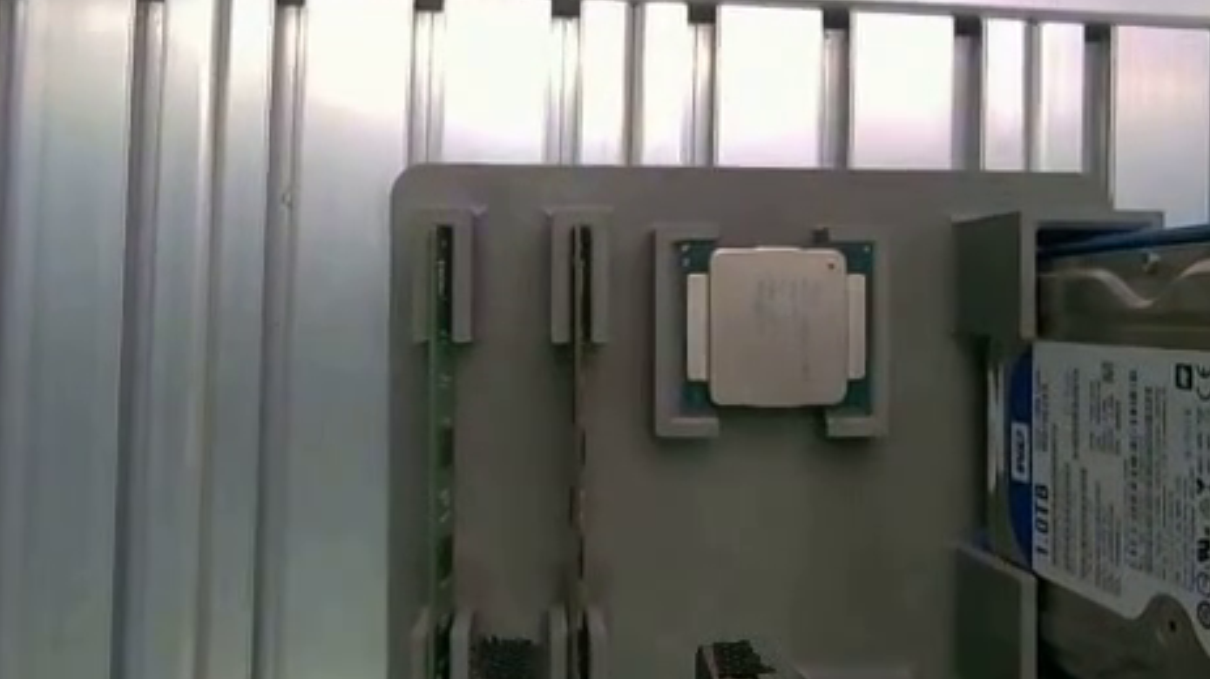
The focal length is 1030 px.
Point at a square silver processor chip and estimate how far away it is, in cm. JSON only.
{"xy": [777, 317], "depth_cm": 27.8}
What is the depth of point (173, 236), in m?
0.293
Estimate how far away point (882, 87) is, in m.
0.303
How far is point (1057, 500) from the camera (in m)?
0.250
